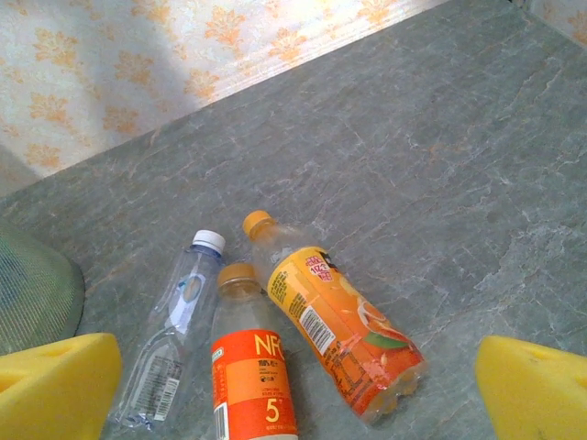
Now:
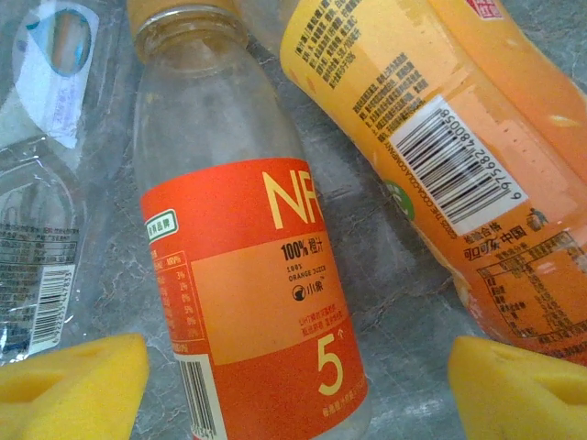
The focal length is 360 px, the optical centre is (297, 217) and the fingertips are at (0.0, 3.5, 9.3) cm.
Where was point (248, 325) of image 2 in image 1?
[241, 389]
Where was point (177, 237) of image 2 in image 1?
[222, 357]
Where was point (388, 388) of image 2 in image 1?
out of view
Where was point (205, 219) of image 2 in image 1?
[232, 350]
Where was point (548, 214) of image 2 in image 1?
[341, 342]
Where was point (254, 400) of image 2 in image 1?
[240, 418]
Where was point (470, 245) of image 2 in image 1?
[325, 358]
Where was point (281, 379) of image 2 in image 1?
[251, 411]
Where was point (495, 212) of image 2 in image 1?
[328, 343]
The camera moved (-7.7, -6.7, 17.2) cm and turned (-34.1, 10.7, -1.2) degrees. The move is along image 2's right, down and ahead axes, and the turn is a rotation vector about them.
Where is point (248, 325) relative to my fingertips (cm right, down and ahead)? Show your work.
Same point in image 1: (241, 389)
Lens distortion: small
Without the rotation = (241, 389) rotated by (34.1, -10.7, 1.2) degrees = (175, 163)
Parallax in y = 163 - 325 = -162 px
Pixels from centre = 163 - 217 = -54 px
Depth = (focal length · move down - pixels from centre · move ahead) / parallax = (360 · (-6.7) - (-54) · 17.2) / (-162) = (-2412 - (-928.8)) / (-162) = -1483.2 / (-162) = 9.2 cm
Right of the camera = (x - centre x) · depth / focal length = (248 - 297) · 9.2 / 360 = -1.3 cm
Down from the camera = (y - centre y) · depth / focal length = (325 - 217) · 9.2 / 360 = 2.8 cm
Offset = (right, down, depth) - fingertips = (-1.3, 2.8, 9.2) - (0.0, 3.5, 9.3) = (-1.3, -0.7, -0.1) cm
Between the fingers? yes
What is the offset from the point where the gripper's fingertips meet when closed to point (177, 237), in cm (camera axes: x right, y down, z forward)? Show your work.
Same point in image 1: (222, 357)
Lens distortion: small
Without the rotation = (222, 357) rotated by (34.1, -10.7, 1.2) degrees = (151, 133)
Parallax in y = 133 - 237 = -104 px
Pixels from centre = 133 - 217 = -84 px
Depth = (focal length · move down - pixels from centre · move ahead) / parallax = (360 · (-6.7) - (-84) · 17.2) / (-104) = (-2412 - (-1444.8)) / (-104) = -967.2 / (-104) = 9.3 cm
Right of the camera = (x - centre x) · depth / focal length = (177 - 297) · 9.3 / 360 = -3.1 cm
Down from the camera = (y - centre y) · depth / focal length = (237 - 217) · 9.3 / 360 = 0.5 cm
Offset = (right, down, depth) - fingertips = (-3.1, 0.5, 9.3) - (0.0, 3.5, 9.3) = (-3.1, -3.0, 0.0) cm
Between the fingers? no
